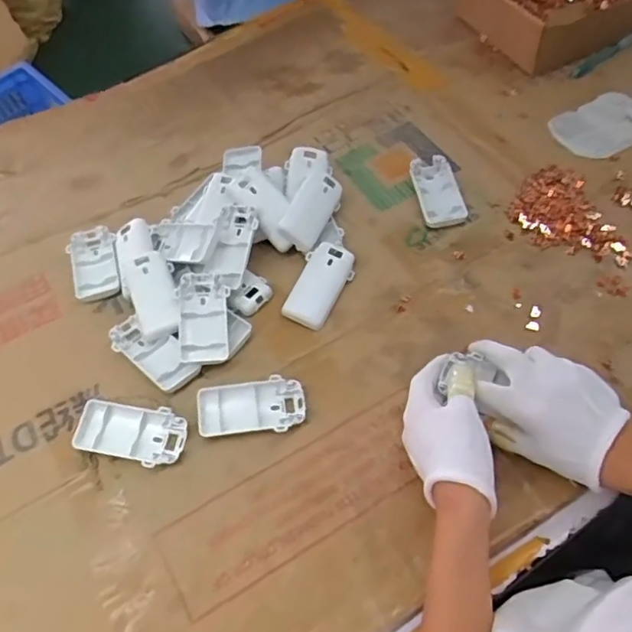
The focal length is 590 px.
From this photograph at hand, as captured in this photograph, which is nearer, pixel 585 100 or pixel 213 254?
pixel 213 254

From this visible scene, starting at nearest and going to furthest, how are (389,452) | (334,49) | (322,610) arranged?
(322,610) → (389,452) → (334,49)

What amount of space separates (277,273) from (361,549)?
0.920 ft

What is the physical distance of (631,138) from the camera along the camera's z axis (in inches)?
25.84

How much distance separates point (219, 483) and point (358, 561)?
13.2 cm

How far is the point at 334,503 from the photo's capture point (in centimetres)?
50.3

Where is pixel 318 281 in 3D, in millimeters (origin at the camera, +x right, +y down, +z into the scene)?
(3, -34, 588)

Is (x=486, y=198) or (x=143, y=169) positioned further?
(x=143, y=169)

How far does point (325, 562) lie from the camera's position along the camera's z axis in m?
0.476

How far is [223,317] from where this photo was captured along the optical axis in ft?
1.846

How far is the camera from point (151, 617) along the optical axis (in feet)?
1.502

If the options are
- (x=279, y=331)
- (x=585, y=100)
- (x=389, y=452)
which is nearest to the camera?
(x=389, y=452)

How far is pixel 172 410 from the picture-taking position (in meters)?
0.526

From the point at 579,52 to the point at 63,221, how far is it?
65.5cm

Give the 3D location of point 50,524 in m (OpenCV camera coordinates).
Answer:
(-0.222, 0.175, 0.493)

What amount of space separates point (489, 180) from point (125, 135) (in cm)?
45.6

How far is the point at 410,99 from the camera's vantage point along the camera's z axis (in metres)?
0.710

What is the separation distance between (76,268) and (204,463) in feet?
0.849

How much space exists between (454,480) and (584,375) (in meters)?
0.149

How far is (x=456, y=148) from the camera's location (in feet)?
2.184

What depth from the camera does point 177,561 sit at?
1.566ft

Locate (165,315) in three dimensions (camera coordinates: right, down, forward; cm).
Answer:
(-14.5, 0.0, 56.9)

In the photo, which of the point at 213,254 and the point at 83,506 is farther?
the point at 213,254
